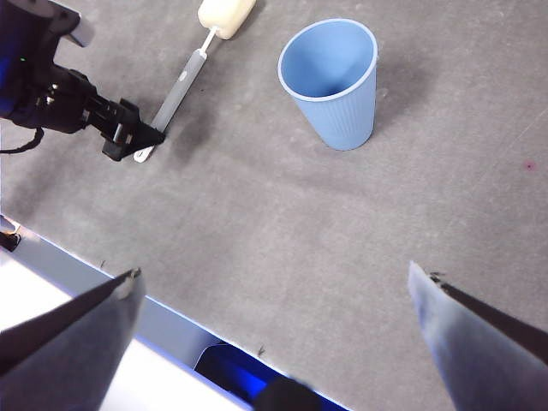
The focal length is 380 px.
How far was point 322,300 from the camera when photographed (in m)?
0.351

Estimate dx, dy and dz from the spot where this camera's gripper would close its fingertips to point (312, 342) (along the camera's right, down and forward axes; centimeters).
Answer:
(2.8, 9.6, 20.7)

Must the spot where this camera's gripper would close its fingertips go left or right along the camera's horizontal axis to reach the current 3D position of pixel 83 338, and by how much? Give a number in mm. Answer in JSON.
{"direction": "left", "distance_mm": 48}

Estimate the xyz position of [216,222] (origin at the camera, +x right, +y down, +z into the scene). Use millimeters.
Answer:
(-70, 19, 414)

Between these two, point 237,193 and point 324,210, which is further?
point 237,193

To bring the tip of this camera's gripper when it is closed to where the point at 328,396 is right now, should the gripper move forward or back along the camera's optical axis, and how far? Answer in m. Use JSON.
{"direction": "forward", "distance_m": 0.188}

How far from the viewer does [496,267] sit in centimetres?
31.7

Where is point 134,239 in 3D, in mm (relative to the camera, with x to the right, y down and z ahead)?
(-165, 40, 438)

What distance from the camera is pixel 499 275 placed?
1.033ft

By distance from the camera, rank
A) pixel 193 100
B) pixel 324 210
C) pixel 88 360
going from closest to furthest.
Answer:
pixel 88 360
pixel 324 210
pixel 193 100

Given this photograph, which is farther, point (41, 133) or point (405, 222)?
point (41, 133)

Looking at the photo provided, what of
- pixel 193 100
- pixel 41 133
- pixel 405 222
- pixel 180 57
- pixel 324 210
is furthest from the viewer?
pixel 180 57

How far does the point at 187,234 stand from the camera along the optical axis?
1.377ft

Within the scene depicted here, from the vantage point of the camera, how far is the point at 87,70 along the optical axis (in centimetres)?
57.0

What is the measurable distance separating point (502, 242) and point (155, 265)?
13.19 inches

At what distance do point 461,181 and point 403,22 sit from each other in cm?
20.1

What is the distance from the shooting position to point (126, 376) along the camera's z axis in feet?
1.259

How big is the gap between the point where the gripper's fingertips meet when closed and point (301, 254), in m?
0.240

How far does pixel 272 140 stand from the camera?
42.9 centimetres

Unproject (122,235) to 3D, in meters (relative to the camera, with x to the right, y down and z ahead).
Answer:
(-0.181, 0.036, 0.444)

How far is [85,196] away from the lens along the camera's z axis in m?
0.482

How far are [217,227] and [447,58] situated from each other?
0.971 ft

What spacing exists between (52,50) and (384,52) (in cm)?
32.4

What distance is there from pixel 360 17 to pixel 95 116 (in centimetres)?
31.5

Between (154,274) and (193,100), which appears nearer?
(154,274)

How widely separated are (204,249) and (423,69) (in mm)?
296

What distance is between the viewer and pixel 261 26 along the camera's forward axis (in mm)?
498
